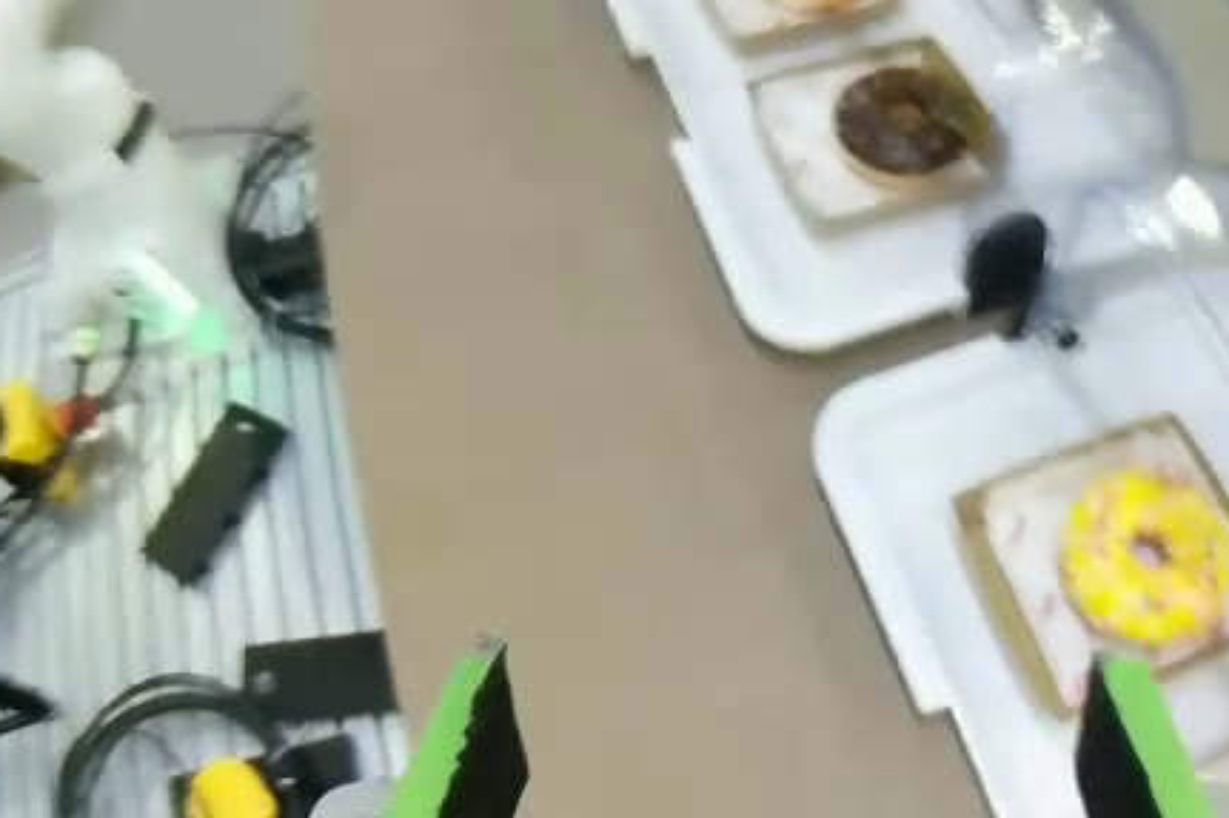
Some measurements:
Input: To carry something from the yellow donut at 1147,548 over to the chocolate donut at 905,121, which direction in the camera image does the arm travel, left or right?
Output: left
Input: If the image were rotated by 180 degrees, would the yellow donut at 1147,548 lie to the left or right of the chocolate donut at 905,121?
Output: left
